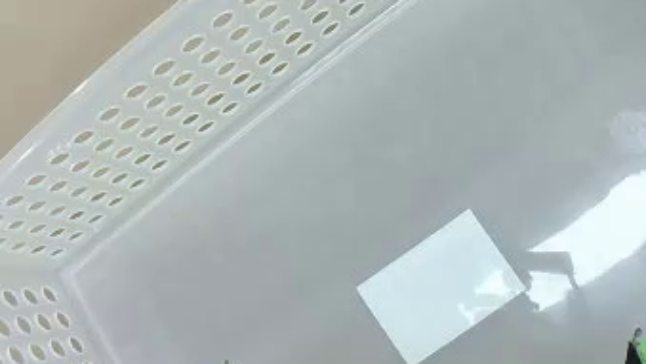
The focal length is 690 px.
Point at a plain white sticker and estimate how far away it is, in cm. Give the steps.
Position in the image: (456, 279)
Edge pixels: (383, 329), (497, 249)
Size in the image = sqrt((497 - 383)^2 + (329 - 249)^2) = 139 px
Real size ≈ 5.0 cm
Distance = focal length * real size / size in the image = 690 * 5.0 / 139 = 24.8 cm
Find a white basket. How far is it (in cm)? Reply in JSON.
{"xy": [197, 212], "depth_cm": 26.1}
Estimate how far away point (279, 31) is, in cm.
22.9
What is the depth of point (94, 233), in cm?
26.1
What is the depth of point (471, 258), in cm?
24.2
